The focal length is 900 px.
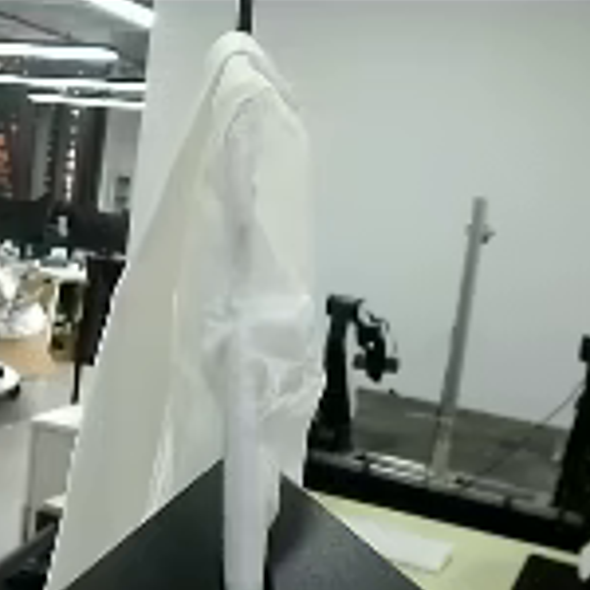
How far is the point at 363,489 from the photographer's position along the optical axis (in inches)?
100.78

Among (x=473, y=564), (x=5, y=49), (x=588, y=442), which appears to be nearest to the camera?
(x=473, y=564)

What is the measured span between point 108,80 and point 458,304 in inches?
97.44

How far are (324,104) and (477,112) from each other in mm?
588

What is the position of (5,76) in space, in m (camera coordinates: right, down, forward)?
(-1.586, -1.196, 4.982)

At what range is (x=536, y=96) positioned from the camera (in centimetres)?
346.2

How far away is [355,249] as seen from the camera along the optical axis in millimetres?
3603

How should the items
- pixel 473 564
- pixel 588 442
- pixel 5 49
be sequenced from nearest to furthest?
pixel 473 564 → pixel 588 442 → pixel 5 49

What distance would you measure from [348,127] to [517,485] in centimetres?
161.3

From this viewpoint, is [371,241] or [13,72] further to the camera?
[13,72]

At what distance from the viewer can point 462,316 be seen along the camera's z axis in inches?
137.10

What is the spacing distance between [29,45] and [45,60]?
11.8 centimetres

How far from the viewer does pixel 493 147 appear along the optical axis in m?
3.490

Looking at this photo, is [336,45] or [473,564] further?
[336,45]

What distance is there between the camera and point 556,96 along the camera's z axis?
3.447m

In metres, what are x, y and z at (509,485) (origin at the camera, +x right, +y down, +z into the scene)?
(0.622, 0.555, 2.630)

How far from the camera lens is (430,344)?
353.9 centimetres

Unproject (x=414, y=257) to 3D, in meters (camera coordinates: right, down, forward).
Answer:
(0.461, -0.142, 3.549)

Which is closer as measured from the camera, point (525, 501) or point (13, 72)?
point (525, 501)

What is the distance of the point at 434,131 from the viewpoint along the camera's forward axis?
11.609 ft

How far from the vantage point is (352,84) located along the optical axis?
3.617 metres

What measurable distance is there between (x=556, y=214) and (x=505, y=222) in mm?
181

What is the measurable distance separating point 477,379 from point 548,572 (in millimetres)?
1558
